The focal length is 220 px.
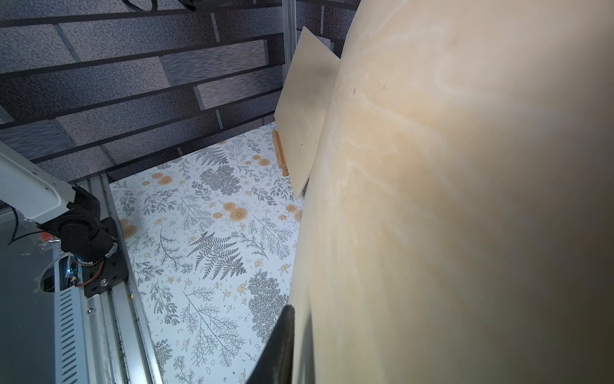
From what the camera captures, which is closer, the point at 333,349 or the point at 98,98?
the point at 333,349

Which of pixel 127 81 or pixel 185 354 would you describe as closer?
pixel 185 354

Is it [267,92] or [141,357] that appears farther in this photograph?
[267,92]

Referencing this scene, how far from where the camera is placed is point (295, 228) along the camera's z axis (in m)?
0.557

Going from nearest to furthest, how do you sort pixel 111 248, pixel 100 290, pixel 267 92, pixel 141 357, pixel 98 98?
pixel 141 357 < pixel 100 290 < pixel 111 248 < pixel 98 98 < pixel 267 92

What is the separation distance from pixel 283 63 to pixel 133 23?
1.623 ft

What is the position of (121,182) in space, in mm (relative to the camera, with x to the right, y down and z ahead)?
(-581, -33, 659)

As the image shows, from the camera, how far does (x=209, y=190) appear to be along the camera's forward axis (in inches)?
25.37

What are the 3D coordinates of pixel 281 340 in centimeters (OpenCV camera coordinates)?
(-1.0, 4.7, 7.4)

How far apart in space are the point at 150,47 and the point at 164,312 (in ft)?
2.117

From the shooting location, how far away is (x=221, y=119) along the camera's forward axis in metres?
0.845

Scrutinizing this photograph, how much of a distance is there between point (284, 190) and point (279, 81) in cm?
52.8

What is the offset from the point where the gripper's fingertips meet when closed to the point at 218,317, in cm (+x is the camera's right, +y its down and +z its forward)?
(-17.6, 17.2, 31.7)

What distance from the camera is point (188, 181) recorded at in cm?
66.5

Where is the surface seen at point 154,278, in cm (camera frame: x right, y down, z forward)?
(-33.6, 17.0, 46.2)

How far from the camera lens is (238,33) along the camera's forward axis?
2.389 ft

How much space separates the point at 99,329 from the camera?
396mm

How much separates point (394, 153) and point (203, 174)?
2.381ft

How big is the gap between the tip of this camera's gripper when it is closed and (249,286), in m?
0.401

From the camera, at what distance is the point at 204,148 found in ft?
2.577

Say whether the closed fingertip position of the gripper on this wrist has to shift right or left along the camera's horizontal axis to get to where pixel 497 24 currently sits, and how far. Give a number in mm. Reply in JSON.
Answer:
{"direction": "right", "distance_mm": 44}

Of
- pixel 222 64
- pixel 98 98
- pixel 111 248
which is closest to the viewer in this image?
pixel 111 248

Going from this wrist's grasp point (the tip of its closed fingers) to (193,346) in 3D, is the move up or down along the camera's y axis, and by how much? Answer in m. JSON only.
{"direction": "down", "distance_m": 0.202}

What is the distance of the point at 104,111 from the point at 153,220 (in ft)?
1.092

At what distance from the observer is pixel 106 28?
1.744ft

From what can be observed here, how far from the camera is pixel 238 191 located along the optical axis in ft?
2.105

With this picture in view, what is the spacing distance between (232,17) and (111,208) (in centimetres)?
64.7
